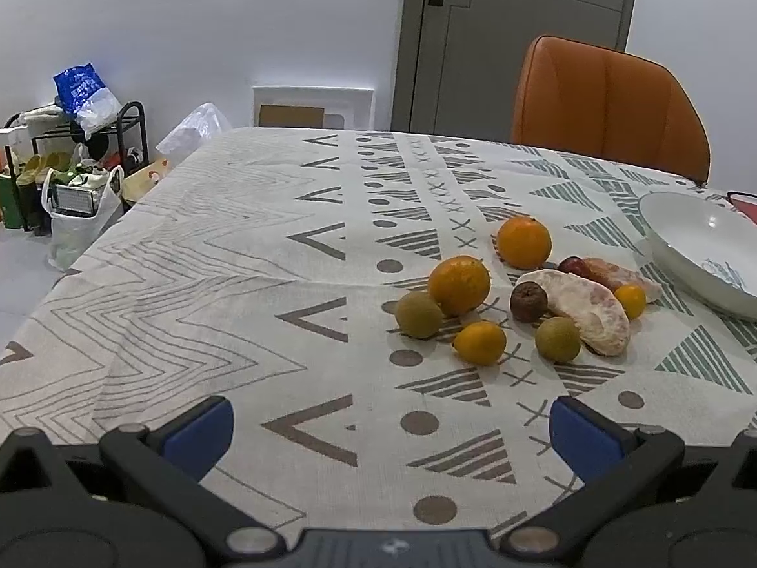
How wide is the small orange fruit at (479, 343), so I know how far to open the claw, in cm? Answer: 2.6 centimetres
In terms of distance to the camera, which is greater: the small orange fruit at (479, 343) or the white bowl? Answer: the white bowl
